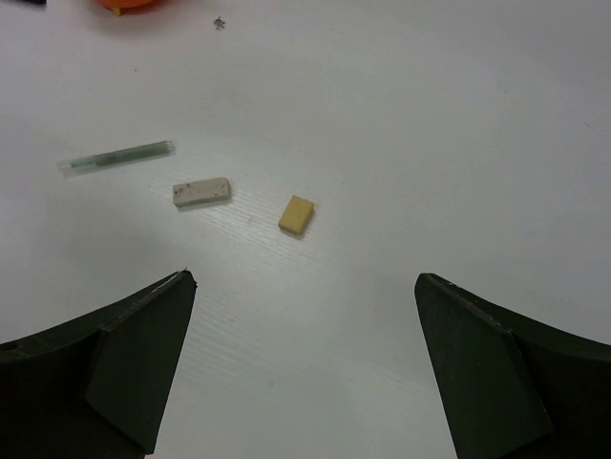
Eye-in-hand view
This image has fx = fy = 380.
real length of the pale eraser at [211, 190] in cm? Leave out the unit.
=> 6
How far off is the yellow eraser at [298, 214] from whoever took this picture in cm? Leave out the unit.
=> 35
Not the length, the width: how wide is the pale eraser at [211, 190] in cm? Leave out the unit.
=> 2
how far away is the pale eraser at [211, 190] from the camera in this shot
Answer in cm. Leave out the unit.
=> 36
